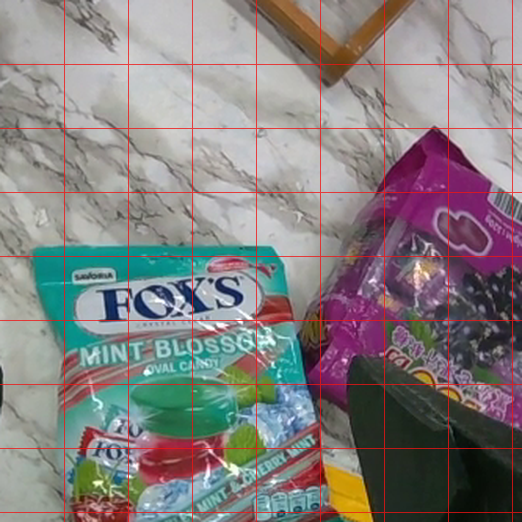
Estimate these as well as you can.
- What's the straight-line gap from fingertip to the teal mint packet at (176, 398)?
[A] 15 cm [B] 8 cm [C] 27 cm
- [A]
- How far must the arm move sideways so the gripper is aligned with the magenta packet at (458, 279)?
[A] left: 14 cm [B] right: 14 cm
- [B]
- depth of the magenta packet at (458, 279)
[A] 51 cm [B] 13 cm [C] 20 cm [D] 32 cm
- [D]
